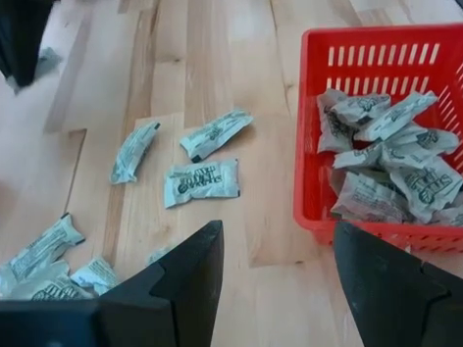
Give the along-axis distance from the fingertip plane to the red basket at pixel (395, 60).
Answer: 14.4 cm
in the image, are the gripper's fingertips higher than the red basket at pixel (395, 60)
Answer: No
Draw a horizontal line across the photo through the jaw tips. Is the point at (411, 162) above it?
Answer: Yes
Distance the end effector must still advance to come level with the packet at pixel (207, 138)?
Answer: 14.0 cm
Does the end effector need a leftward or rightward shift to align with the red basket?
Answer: Right
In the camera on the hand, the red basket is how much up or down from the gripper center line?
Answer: Up 5.8 cm
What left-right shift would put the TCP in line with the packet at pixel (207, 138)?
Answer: Left 4.4 cm
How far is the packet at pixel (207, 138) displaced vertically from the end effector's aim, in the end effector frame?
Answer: Up 0.2 cm
